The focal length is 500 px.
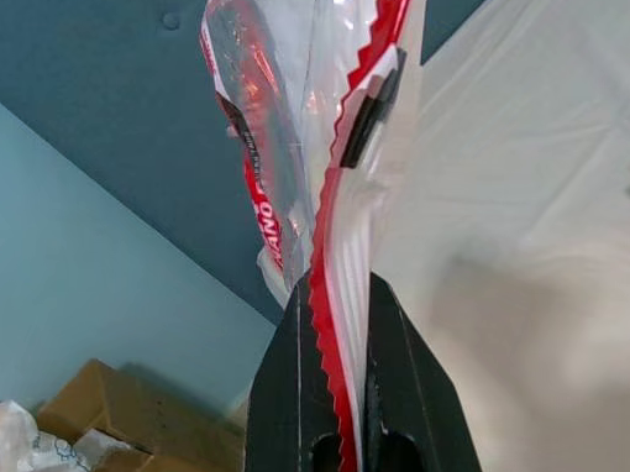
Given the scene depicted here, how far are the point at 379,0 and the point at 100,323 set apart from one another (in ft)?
3.08

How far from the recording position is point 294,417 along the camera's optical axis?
0.07 m

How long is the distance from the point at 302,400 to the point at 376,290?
22mm

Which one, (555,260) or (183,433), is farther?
(183,433)

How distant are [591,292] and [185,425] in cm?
77.4

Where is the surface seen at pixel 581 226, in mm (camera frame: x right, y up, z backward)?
(266, 10, -509)

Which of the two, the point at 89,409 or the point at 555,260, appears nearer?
the point at 555,260

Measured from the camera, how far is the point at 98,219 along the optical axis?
83.9 centimetres

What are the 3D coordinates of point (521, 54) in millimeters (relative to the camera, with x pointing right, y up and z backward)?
(338, 297, -816)

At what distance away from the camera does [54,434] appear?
0.92 metres

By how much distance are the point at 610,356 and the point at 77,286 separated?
0.79 meters

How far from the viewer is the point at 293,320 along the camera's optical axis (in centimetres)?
7.6

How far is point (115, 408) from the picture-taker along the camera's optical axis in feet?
2.80

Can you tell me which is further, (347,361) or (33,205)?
(33,205)

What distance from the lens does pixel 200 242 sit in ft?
2.73

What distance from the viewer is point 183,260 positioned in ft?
3.04

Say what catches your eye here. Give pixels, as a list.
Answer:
- wrapper [308,83]

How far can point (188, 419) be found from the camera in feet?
3.24
